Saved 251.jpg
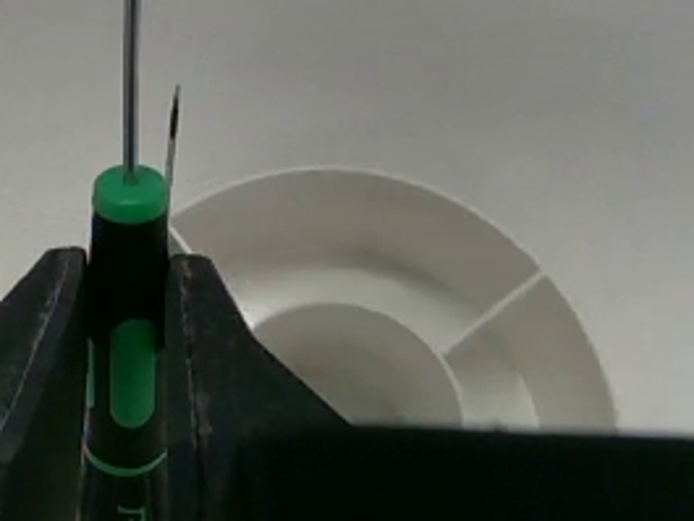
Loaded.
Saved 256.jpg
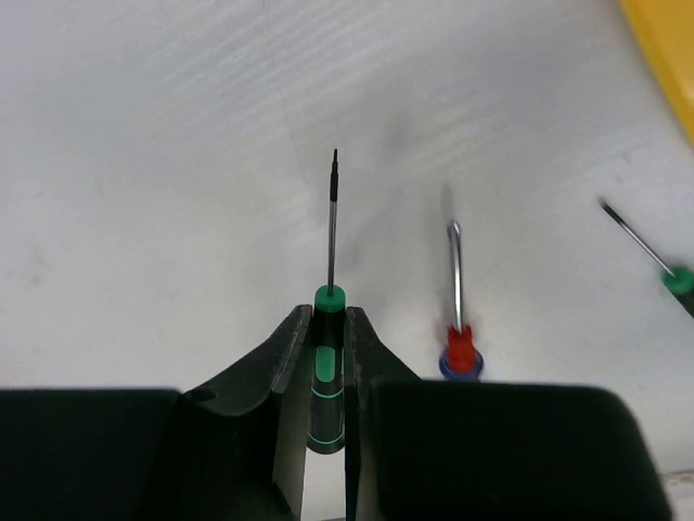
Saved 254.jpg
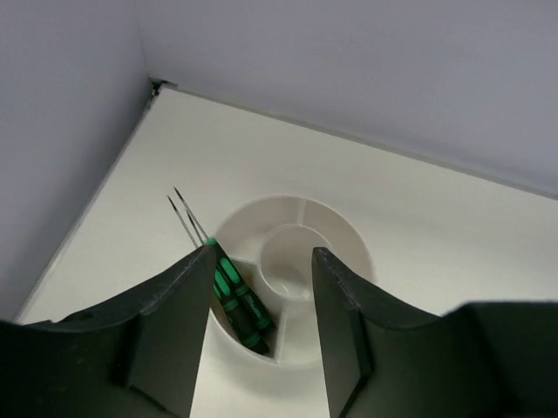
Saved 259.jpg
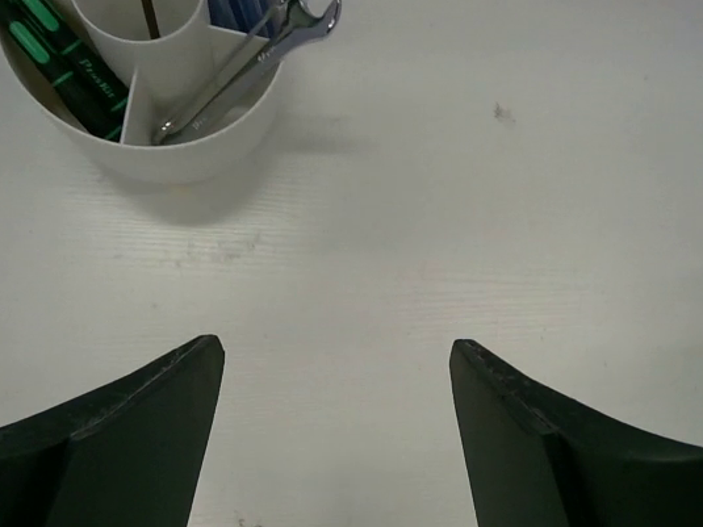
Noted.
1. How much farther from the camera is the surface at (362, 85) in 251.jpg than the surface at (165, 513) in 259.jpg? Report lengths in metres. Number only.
0.293
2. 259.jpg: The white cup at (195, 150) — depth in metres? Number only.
0.278
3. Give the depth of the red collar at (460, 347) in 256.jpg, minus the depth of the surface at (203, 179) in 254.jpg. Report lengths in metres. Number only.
-0.240
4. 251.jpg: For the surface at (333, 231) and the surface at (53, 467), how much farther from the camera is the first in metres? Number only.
0.221
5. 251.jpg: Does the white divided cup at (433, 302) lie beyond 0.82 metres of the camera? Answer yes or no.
no
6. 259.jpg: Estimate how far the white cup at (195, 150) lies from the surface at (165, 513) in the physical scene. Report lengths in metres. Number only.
0.211
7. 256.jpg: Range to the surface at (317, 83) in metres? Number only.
0.124
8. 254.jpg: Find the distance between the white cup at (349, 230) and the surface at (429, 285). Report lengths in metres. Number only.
0.160
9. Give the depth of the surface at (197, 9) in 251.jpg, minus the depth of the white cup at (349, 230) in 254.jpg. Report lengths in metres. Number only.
0.094
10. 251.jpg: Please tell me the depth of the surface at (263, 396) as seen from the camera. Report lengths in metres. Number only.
0.093
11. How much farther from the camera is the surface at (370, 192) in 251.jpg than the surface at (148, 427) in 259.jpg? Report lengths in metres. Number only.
0.200
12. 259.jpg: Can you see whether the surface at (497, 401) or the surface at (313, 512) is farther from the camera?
surface at (313, 512)
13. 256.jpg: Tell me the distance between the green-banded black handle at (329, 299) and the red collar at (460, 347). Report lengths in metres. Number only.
0.080
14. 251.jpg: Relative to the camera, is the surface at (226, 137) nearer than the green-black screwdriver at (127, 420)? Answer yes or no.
no
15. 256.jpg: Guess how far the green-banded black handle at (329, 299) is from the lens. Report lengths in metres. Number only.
0.134
